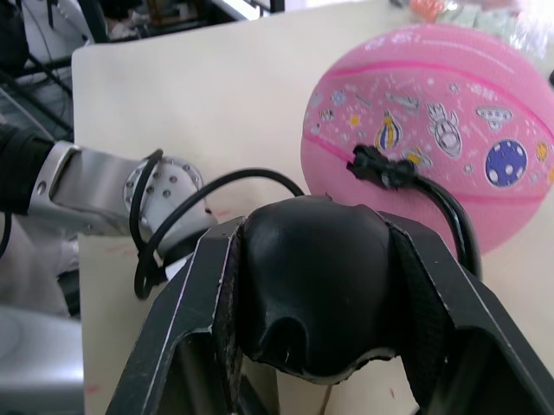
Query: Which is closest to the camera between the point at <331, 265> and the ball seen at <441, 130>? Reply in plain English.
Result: I'd say the point at <331, 265>.
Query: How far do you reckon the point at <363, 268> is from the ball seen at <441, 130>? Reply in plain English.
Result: Straight line: 15.3 centimeters.
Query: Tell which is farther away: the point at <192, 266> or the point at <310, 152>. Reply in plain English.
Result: The point at <310, 152> is more distant.
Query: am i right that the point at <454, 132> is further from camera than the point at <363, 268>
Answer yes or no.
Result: yes
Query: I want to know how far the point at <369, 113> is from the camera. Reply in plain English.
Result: 21.1 centimeters from the camera.
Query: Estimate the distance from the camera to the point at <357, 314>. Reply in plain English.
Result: Looks like 6.5 centimeters.
